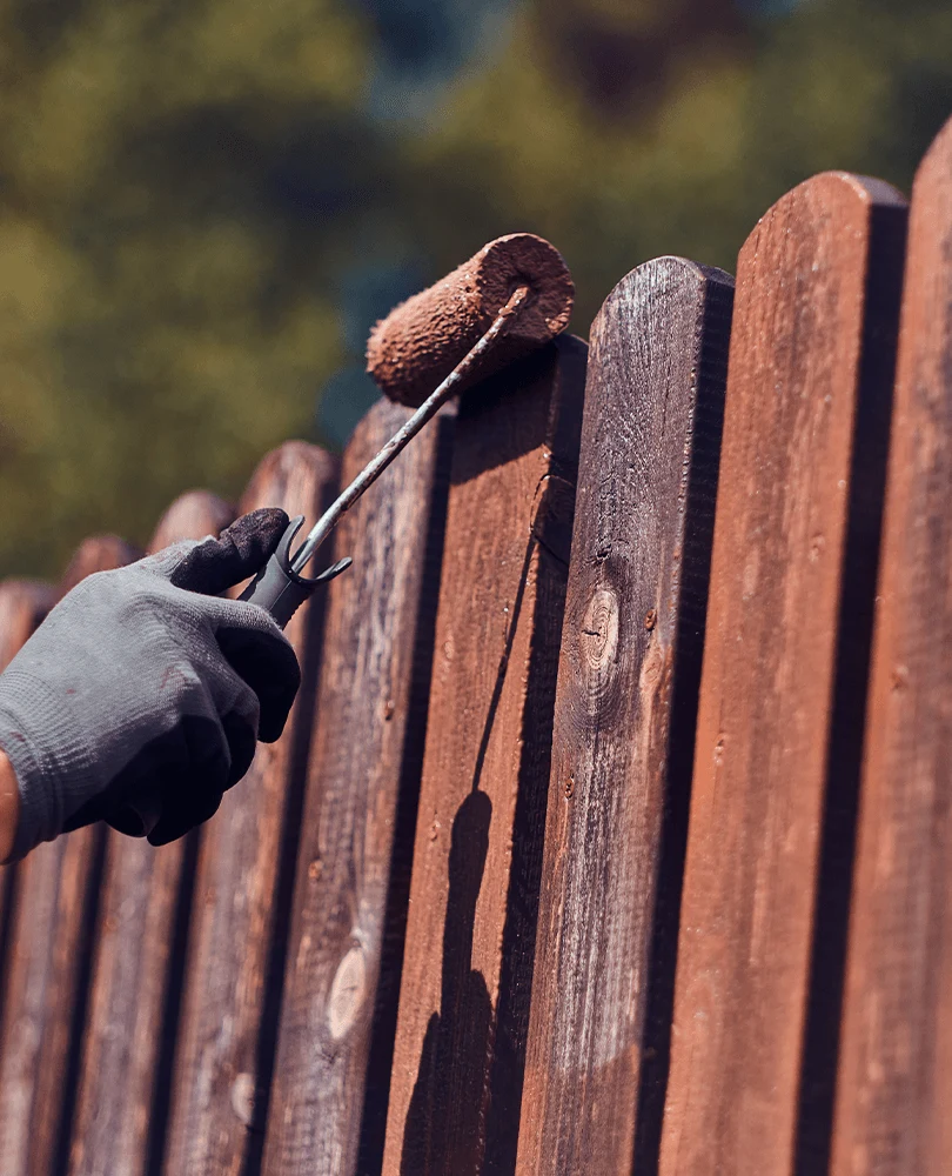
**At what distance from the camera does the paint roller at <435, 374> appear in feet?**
4.3 feet

